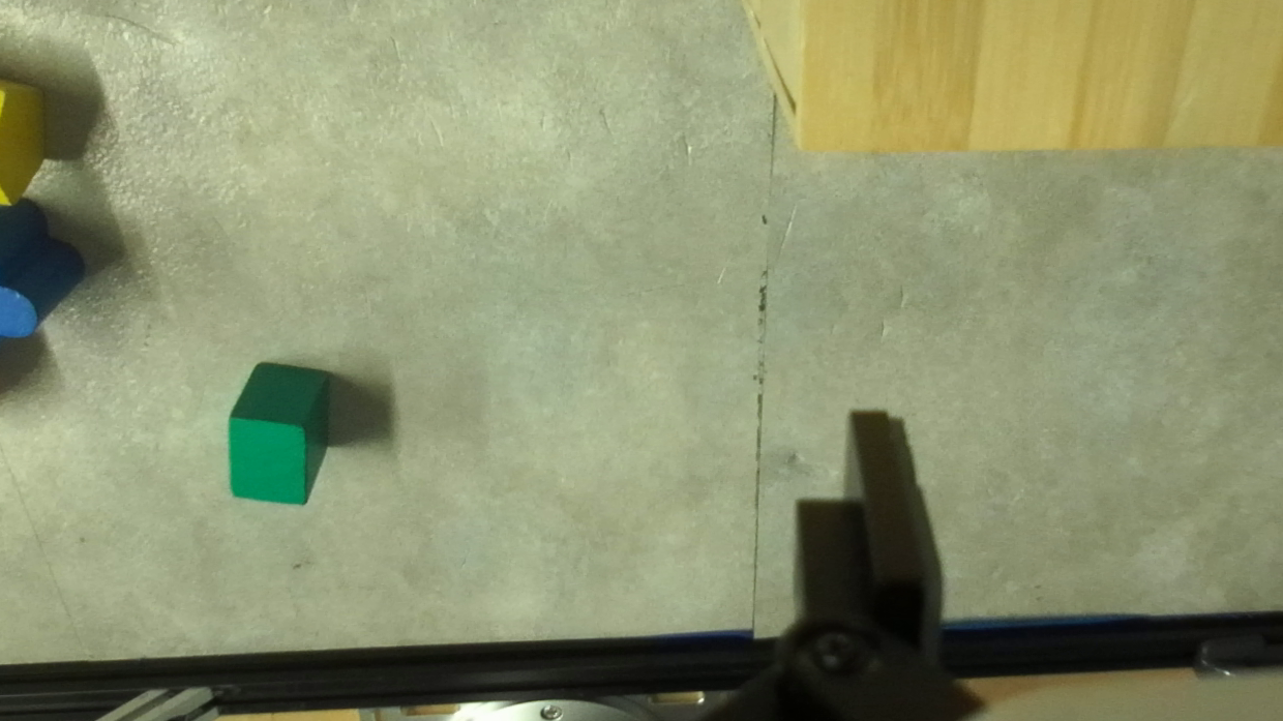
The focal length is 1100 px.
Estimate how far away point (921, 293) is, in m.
0.44
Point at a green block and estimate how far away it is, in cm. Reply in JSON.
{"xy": [282, 401], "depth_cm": 41.3}
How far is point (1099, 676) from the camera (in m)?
0.54
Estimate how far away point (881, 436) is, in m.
0.14
